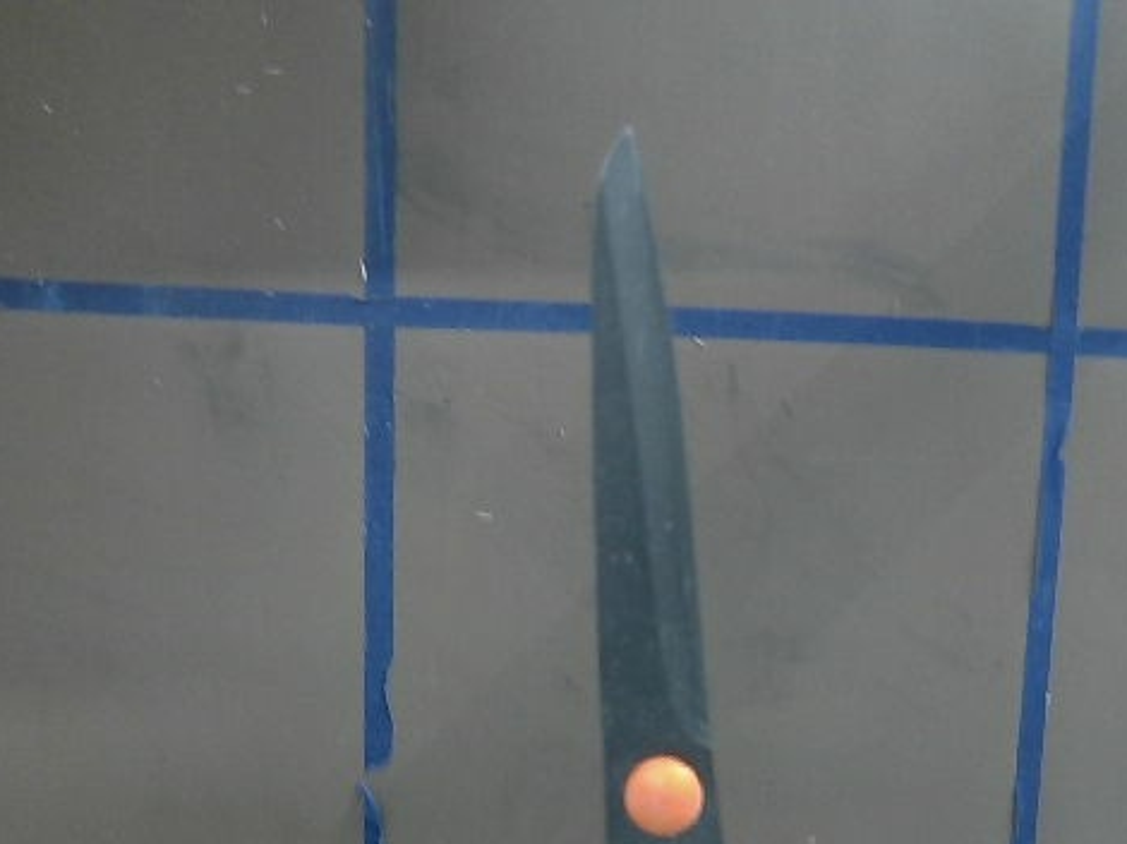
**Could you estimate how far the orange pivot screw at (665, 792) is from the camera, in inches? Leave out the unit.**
5.7

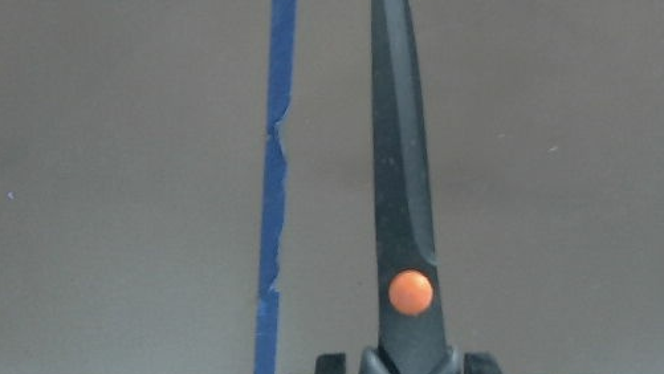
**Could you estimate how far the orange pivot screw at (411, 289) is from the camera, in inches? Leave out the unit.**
5.6

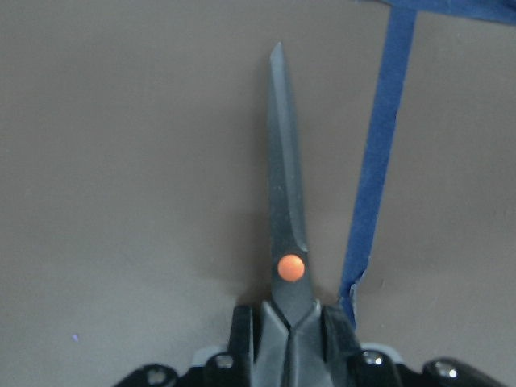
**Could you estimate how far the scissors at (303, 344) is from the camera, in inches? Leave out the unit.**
5.6

